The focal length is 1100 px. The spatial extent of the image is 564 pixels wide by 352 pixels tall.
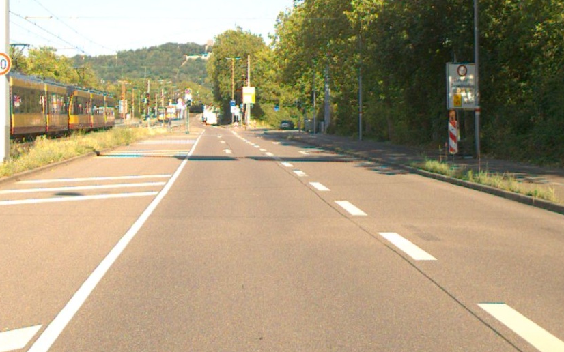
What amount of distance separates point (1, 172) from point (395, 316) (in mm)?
17159

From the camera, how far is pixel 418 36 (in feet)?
138

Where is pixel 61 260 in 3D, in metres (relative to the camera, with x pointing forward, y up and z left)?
(11.61, -0.85, 2.32)

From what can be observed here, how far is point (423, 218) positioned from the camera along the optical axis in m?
17.2

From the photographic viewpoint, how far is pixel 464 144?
3928 centimetres

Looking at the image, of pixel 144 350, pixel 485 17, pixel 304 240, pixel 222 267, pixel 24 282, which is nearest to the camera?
pixel 144 350

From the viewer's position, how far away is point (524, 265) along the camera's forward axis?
38.7ft

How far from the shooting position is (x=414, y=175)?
2971cm

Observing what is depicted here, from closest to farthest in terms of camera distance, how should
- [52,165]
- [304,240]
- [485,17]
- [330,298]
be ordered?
1. [330,298]
2. [304,240]
3. [52,165]
4. [485,17]

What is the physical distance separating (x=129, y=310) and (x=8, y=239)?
203 inches

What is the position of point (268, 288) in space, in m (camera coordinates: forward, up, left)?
(9.98, -0.96, 0.12)

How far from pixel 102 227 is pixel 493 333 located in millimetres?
8177

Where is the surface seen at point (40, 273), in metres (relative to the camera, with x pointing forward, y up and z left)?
(10.60, -0.90, 2.32)

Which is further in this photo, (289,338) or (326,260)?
(326,260)

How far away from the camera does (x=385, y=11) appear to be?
44953 millimetres

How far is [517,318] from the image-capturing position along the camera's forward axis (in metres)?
8.65

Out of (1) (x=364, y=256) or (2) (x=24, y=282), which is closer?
(2) (x=24, y=282)

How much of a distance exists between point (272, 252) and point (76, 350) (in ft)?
17.7

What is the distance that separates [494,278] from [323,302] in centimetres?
238

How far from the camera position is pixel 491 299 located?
9462 millimetres

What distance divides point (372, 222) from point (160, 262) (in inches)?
216

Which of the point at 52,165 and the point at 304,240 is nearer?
the point at 304,240

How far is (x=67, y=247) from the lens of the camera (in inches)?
500
